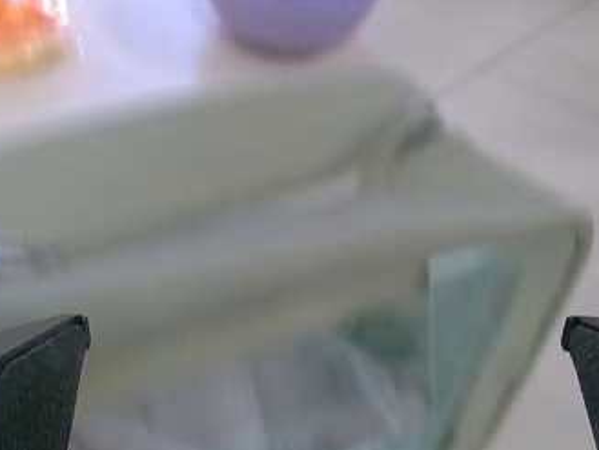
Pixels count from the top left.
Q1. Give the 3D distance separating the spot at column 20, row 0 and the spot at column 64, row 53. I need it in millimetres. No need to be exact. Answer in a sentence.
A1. It comes to 42mm.

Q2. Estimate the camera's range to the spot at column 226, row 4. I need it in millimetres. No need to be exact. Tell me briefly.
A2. About 492mm from the camera.

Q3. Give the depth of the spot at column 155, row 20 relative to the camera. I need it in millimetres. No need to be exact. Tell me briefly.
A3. 528mm or so.

